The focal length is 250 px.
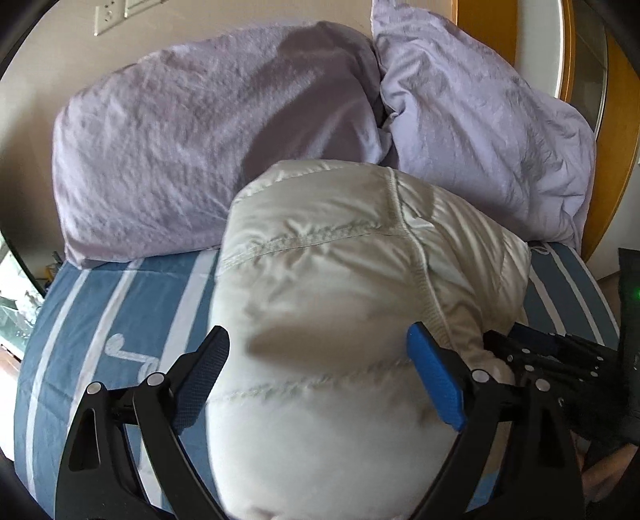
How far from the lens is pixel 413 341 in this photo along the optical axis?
0.341ft

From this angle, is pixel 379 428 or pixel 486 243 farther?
pixel 486 243

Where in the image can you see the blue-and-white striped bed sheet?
[100, 320]

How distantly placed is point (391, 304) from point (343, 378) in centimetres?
4.7

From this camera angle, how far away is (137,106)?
203 mm

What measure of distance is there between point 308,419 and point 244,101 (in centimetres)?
30.8

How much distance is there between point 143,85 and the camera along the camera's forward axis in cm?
19.4

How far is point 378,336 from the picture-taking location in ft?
0.377

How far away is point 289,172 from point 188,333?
203 mm

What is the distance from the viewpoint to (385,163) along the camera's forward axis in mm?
330

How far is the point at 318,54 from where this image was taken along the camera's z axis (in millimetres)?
231

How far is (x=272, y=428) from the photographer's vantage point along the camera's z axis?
3.62 inches

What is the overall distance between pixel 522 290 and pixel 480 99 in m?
0.269

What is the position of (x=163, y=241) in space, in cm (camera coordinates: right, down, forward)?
(-22.8, -2.7, 30.6)

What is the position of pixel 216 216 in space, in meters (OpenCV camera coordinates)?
(-0.135, -0.056, 0.299)

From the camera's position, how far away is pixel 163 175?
0.251 m

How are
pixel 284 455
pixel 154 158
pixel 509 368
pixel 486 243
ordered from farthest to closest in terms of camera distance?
pixel 154 158
pixel 486 243
pixel 509 368
pixel 284 455

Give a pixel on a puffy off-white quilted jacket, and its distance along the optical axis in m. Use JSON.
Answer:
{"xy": [320, 260], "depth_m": 0.138}

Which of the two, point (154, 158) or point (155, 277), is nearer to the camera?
point (154, 158)
